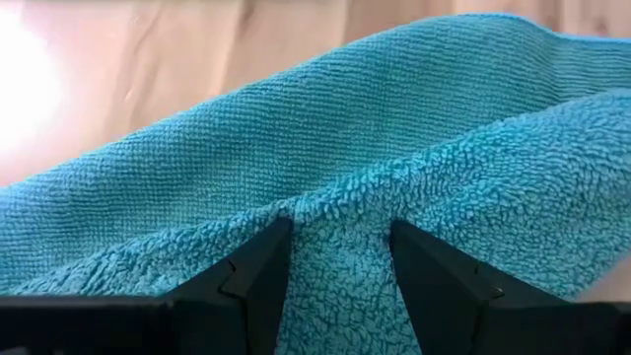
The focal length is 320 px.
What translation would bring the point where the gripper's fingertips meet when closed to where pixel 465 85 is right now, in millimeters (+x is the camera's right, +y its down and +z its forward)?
(43, -53, 4)

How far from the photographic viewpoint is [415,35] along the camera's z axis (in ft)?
0.367

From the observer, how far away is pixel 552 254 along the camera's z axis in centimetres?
10.2

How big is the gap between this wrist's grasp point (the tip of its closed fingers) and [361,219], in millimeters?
11

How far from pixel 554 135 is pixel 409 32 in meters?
0.061

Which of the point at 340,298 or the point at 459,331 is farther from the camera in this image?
the point at 340,298

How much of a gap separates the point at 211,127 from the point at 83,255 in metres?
0.061

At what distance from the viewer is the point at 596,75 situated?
0.383 feet

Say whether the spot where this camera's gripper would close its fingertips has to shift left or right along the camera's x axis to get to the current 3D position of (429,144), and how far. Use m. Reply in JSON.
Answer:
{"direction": "right", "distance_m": 0.029}

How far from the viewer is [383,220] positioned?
10.2 centimetres

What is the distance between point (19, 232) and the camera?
0.333ft

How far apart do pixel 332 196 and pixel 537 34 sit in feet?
0.323

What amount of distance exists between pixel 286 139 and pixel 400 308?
0.065m

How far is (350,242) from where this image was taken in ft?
0.333

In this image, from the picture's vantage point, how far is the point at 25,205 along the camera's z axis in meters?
0.102

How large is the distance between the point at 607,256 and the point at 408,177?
7.0 cm

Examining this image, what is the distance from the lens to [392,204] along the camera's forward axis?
0.102 m

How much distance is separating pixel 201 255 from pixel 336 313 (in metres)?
0.046

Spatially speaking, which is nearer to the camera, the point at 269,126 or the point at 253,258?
the point at 253,258

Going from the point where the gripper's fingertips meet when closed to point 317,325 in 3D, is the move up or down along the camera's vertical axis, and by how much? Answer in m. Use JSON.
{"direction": "down", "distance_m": 0.026}

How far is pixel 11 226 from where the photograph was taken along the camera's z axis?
101 mm

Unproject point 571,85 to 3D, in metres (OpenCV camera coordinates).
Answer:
(0.094, -0.035, 0.117)

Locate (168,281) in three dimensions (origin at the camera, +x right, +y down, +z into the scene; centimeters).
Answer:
(-4.7, 3.1, 9.8)

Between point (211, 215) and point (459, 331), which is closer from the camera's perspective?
point (459, 331)

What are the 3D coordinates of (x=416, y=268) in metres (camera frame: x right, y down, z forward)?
(0.026, 0.023, 0.085)
